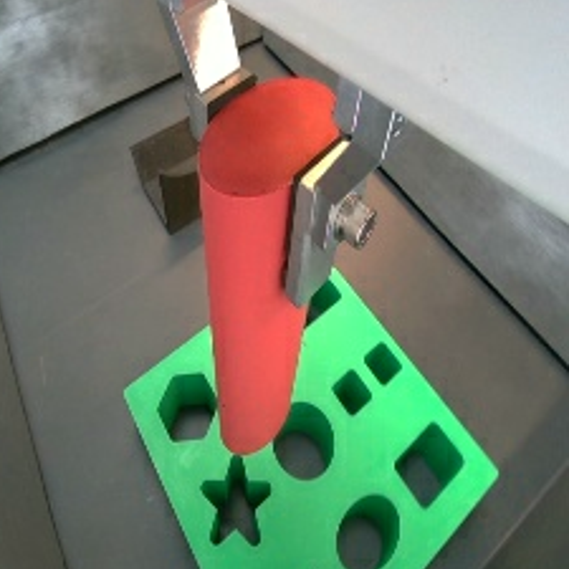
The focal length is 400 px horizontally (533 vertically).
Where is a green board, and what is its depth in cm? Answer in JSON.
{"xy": [327, 547], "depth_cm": 29.8}
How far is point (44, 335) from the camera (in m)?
0.44
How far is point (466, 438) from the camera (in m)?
0.33
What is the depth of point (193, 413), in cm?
39.7
